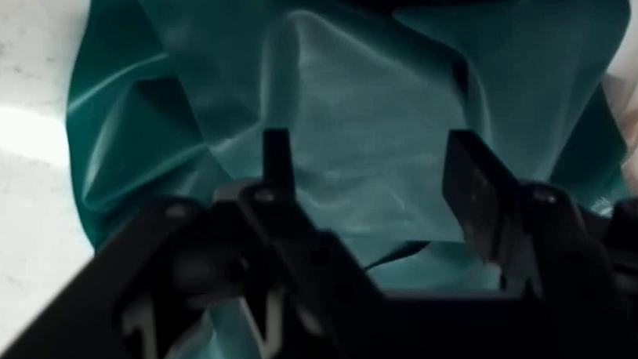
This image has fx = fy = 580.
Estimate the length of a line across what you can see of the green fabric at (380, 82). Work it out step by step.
True size ≈ 17.5 cm
Edges: (73, 77), (599, 87)
Size in the image = sqrt((599 - 73)^2 + (87 - 77)^2) = 526 px
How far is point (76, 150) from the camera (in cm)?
21.7
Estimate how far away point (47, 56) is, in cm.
20.9
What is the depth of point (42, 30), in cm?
20.4
